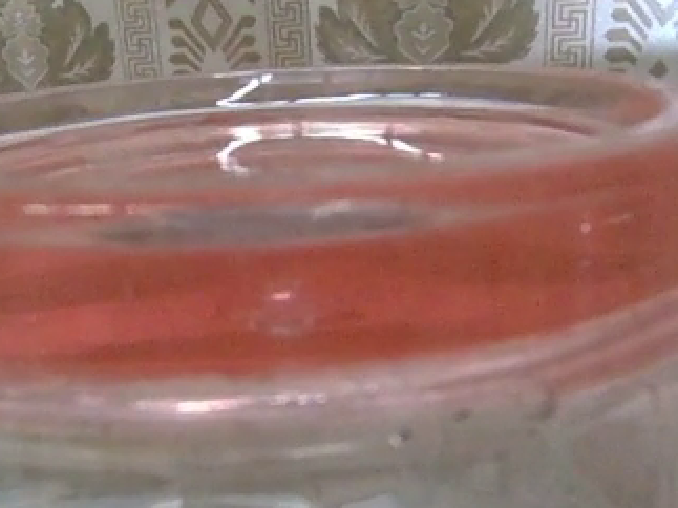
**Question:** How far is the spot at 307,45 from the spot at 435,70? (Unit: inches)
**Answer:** Roughly 1.7 in in a straight line.

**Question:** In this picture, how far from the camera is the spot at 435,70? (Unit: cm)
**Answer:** 27.1 cm, roughly.

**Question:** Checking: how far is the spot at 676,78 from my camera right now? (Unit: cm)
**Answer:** It's 26.0 cm away.

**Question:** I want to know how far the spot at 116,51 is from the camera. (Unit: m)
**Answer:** Around 0.289 m.

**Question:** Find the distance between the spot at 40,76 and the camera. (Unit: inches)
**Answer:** About 11.7 in.

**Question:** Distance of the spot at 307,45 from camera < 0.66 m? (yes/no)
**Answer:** yes

